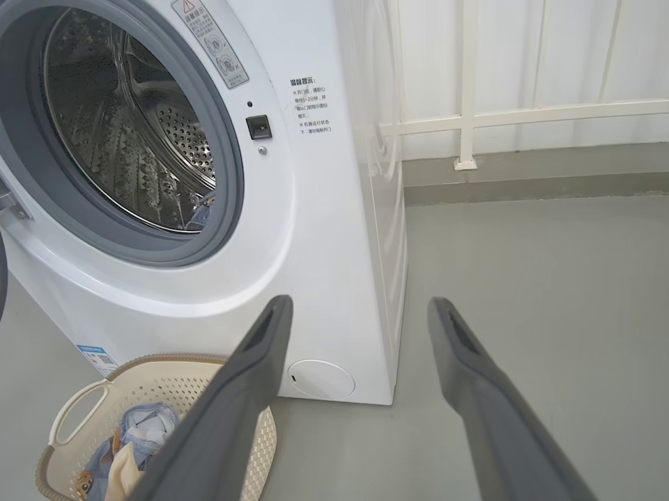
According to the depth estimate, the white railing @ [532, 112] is 93.8 cm from the camera.
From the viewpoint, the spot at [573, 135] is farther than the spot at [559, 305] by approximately 40.1 cm.
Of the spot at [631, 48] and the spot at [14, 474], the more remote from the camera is the spot at [631, 48].
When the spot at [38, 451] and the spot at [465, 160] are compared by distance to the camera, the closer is the spot at [38, 451].
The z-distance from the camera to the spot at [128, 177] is 63.2 cm.
